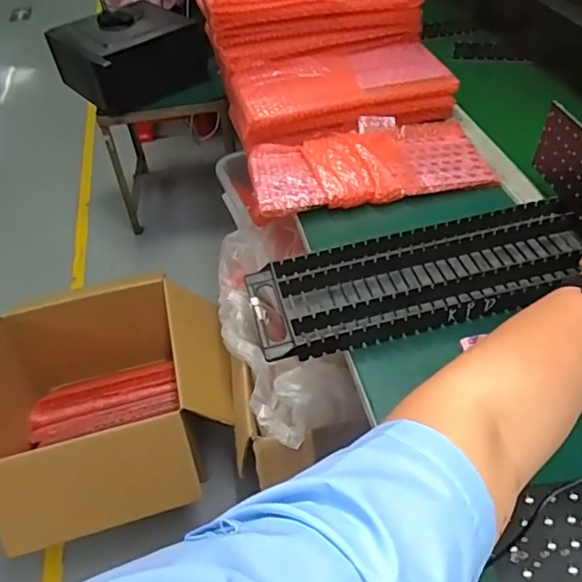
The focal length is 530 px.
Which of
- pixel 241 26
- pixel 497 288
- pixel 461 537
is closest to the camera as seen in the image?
pixel 461 537

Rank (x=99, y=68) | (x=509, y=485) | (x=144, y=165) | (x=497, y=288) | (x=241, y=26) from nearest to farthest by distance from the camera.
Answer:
(x=509, y=485)
(x=497, y=288)
(x=241, y=26)
(x=99, y=68)
(x=144, y=165)

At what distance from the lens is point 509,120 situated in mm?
1037

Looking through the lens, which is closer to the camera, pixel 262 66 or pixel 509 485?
pixel 509 485

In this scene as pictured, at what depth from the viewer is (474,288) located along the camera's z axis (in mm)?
619

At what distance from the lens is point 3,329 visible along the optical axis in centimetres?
128.0

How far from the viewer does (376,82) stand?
2.826ft

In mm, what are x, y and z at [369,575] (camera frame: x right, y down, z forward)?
(32, 115, 216)

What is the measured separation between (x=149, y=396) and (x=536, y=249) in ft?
3.26

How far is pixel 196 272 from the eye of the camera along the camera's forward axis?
2.08 metres

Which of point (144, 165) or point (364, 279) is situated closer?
point (364, 279)

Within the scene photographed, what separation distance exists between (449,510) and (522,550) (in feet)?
0.73

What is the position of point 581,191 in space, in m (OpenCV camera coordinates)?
(0.354, -0.122, 0.647)

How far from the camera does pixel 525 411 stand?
1.115ft

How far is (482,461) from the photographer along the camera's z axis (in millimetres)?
316

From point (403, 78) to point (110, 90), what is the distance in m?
1.06

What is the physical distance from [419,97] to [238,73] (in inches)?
12.12

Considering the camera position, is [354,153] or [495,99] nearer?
[354,153]

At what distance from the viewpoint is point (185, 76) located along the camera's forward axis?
5.769 feet

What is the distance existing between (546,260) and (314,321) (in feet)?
0.92

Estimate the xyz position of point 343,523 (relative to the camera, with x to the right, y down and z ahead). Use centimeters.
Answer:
(2.4, 10.5, 24.1)

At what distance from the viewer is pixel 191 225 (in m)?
2.08

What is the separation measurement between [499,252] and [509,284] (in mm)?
56
